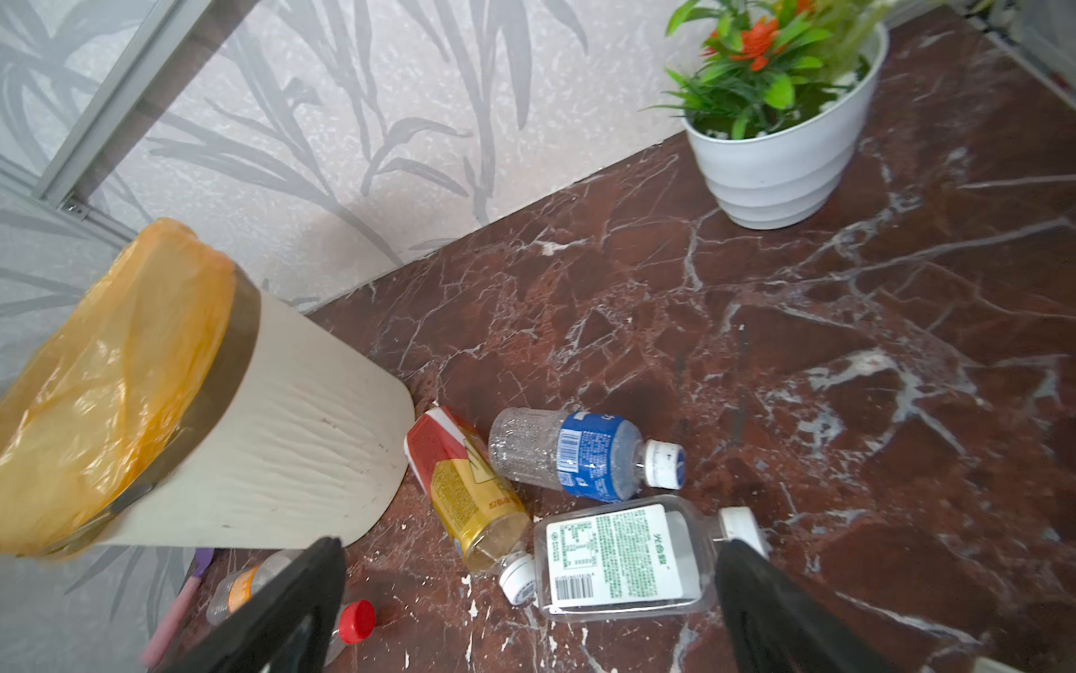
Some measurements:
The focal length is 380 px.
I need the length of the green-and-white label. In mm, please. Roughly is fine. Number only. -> 91
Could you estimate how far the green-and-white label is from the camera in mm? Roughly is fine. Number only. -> 270
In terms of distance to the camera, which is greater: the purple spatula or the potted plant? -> purple spatula
